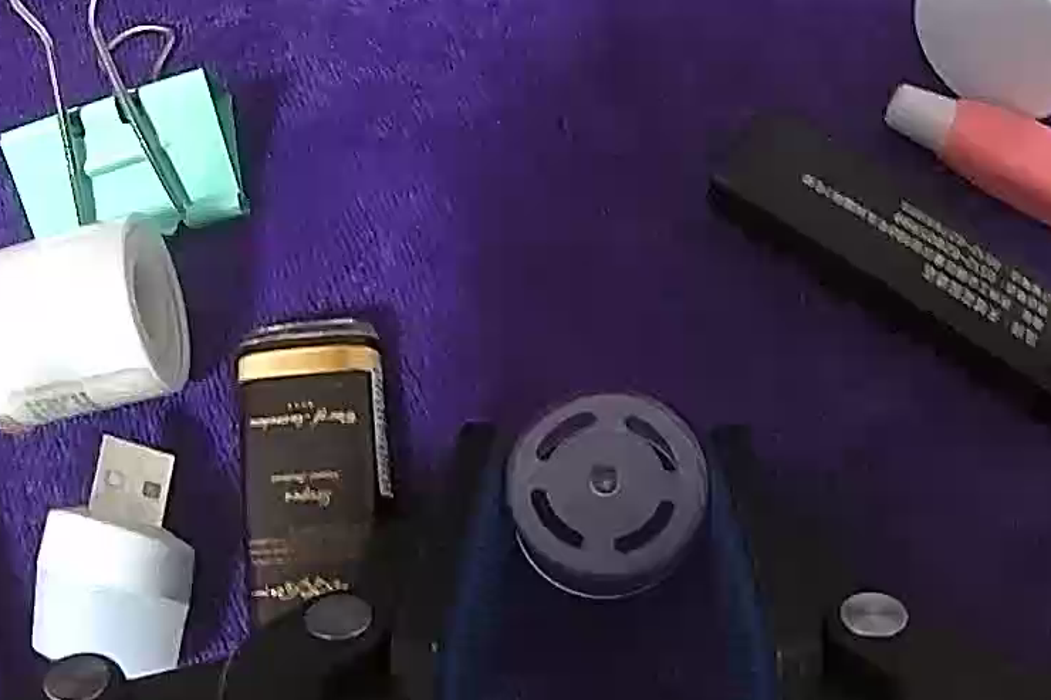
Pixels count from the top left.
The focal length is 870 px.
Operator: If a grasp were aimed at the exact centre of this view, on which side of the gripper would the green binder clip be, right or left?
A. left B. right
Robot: A.
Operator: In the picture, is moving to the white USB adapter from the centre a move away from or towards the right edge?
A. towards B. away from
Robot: B.
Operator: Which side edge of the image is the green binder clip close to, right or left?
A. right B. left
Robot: B.
